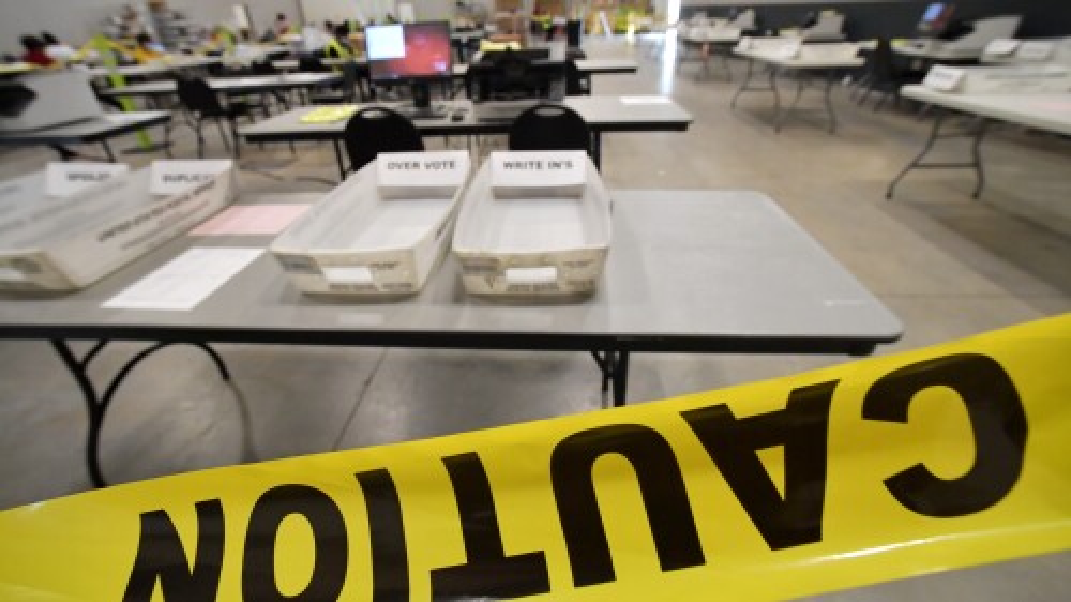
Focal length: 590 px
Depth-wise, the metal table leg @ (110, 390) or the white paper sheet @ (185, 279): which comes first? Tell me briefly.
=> The white paper sheet is closer.
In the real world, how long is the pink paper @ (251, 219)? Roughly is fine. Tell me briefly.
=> It comes to about 0.3 metres.
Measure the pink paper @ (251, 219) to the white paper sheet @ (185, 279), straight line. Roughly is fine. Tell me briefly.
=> 0.3 metres or so.
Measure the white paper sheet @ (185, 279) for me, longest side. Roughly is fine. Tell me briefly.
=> Around 0.3 metres long.
